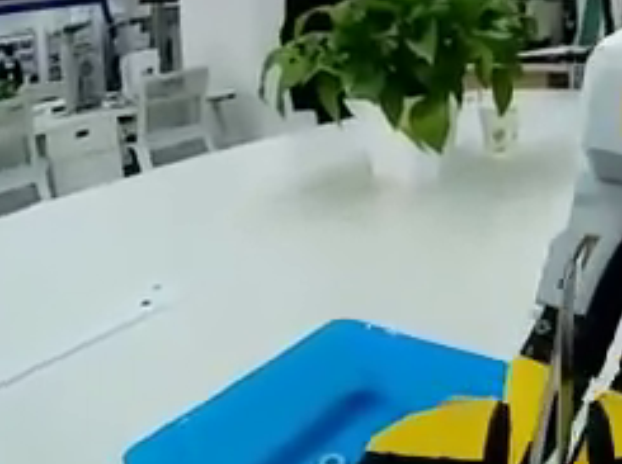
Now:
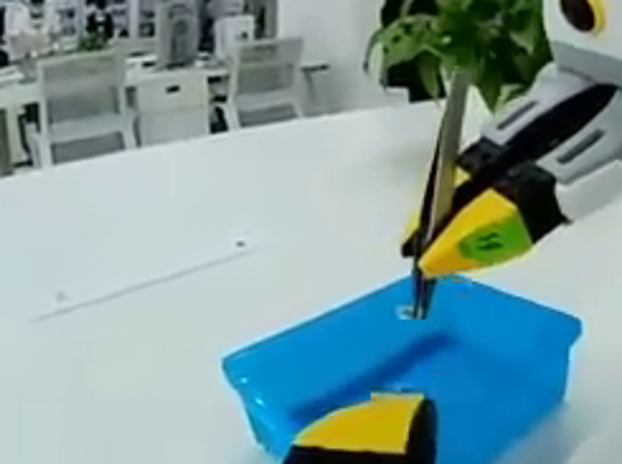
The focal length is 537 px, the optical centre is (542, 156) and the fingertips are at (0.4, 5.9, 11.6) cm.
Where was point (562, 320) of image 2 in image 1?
[487, 364]
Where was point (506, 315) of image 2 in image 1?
[430, 365]
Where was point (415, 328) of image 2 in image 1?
[331, 390]
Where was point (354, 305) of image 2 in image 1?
[261, 371]
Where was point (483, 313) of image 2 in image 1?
[406, 364]
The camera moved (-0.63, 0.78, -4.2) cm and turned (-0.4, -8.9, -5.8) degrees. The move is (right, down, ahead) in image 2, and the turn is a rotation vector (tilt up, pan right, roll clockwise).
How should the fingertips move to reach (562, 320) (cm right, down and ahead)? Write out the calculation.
Match in image 1: (487, 364)
Lens distortion: too large to triangulate
Depth by eye ≈ 29.7 cm
Right of the camera ≈ 1.1 cm
Down from the camera ≈ 9.4 cm
Offset = (right, down, depth) − fingertips = (1.1, 9.4, 29.7) − (0.4, 5.9, 11.6) = (0.7, 3.5, 18.1) cm
Between the fingers? no
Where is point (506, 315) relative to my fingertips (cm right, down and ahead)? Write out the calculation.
Match in image 1: (430, 365)
Lens distortion: too large to triangulate
Depth by eye ≈ 32.0 cm
Right of the camera ≈ -2.2 cm
Down from the camera ≈ 9.8 cm
Offset = (right, down, depth) − fingertips = (-2.2, 9.8, 32.0) − (0.4, 5.9, 11.6) = (-2.6, 3.9, 20.4) cm
Between the fingers? no
